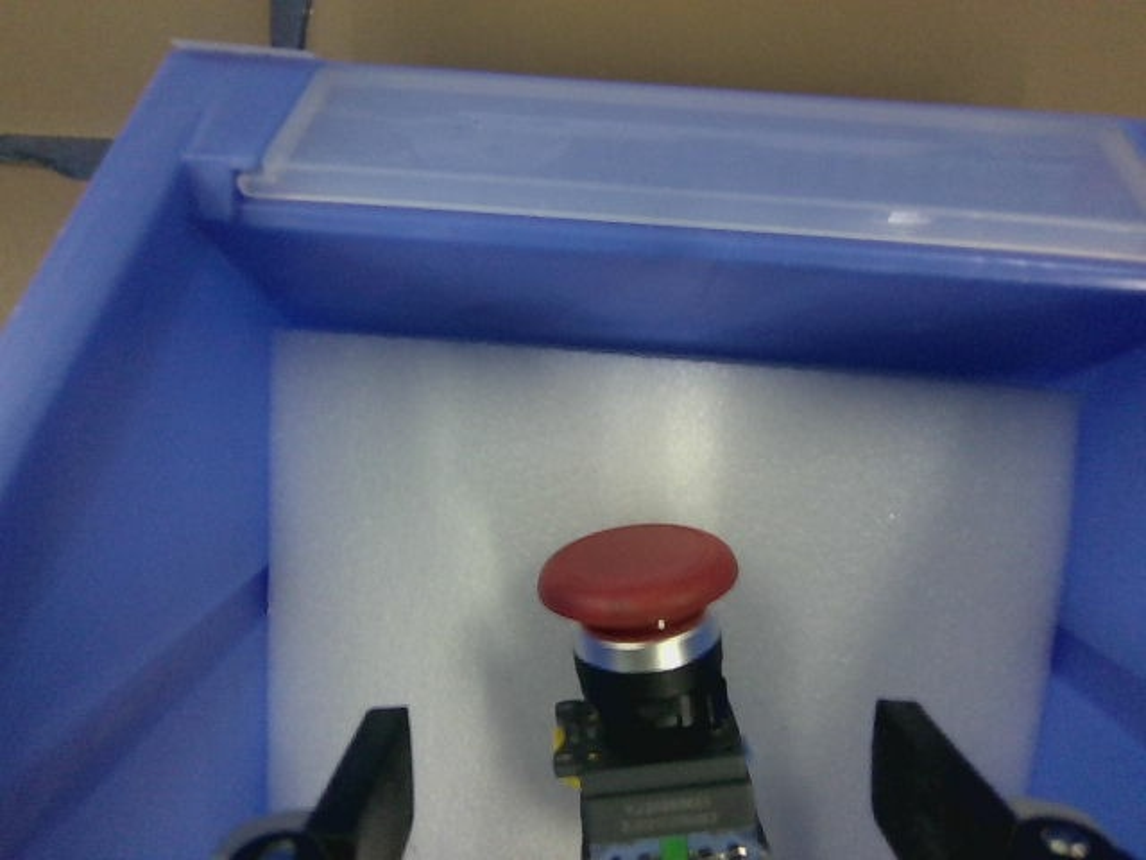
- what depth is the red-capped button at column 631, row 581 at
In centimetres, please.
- Approx. 15.9 cm
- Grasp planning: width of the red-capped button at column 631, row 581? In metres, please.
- Approx. 0.039 m
